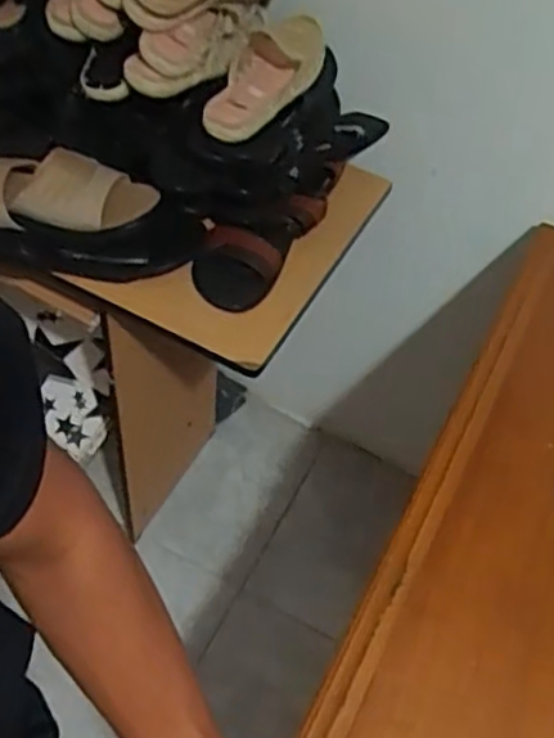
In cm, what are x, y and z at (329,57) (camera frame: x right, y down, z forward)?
(6.6, -39.0, 104.0)

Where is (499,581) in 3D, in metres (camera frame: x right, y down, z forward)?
(0.220, 0.211, 0.824)

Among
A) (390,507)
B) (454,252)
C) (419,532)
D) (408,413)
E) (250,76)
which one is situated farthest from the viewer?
(408,413)

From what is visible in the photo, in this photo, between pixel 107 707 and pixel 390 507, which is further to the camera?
pixel 390 507

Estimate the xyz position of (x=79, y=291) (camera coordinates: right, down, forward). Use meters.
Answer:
(-0.242, -0.095, 1.005)

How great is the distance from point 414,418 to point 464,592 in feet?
2.95

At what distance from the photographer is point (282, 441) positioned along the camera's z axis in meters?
1.75

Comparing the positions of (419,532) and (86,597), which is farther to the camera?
(419,532)

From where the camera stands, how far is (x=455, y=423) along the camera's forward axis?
90.1 cm

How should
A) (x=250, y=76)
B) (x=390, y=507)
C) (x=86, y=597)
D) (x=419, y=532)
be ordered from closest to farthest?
(x=86, y=597) < (x=419, y=532) < (x=250, y=76) < (x=390, y=507)

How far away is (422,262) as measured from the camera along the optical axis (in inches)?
51.91

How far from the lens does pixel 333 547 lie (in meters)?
1.52

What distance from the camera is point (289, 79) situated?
37.07 inches

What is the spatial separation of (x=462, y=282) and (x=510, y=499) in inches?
20.25

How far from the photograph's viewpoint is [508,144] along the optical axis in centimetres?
109.2

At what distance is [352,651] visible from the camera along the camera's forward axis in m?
0.75

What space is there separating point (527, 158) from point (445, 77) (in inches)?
6.38

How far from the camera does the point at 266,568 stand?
1558 mm

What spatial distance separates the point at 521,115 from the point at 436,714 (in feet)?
2.33

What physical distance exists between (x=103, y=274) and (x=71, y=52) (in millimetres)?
253

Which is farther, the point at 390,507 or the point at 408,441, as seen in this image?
the point at 408,441

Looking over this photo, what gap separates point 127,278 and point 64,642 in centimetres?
60.0

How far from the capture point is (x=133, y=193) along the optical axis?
956 millimetres
